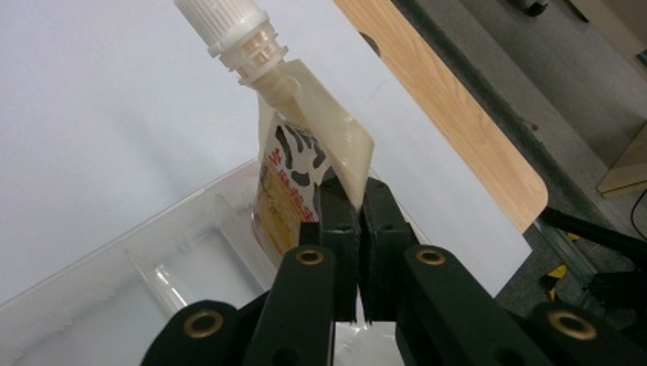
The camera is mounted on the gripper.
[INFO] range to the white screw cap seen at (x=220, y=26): 3.4 in
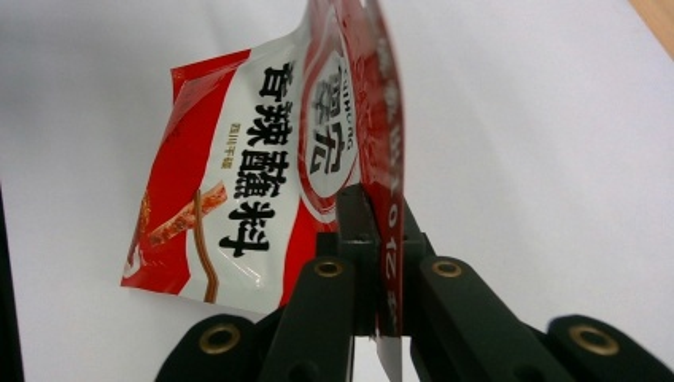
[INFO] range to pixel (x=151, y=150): 9.1 in
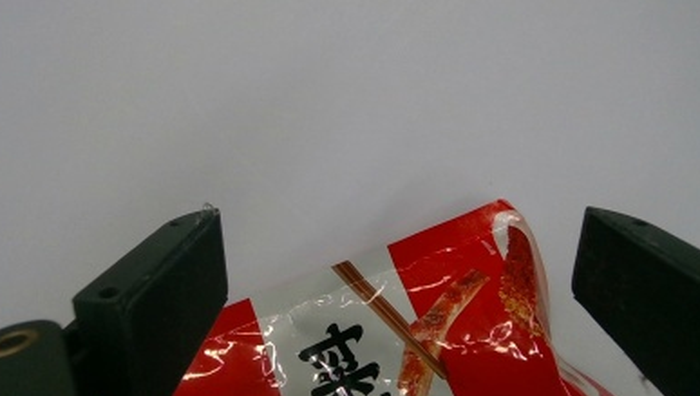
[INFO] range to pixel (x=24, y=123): 8.1 in
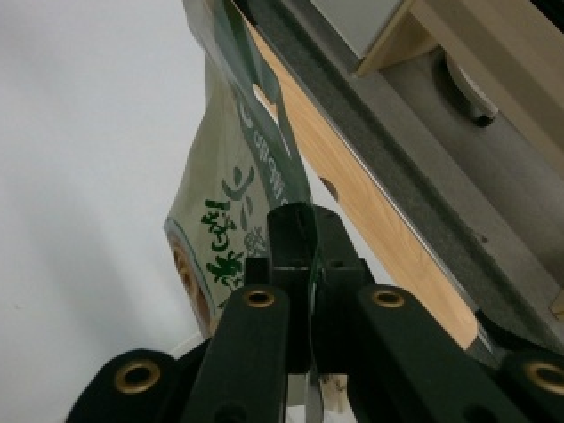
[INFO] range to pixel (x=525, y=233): 62.2 in
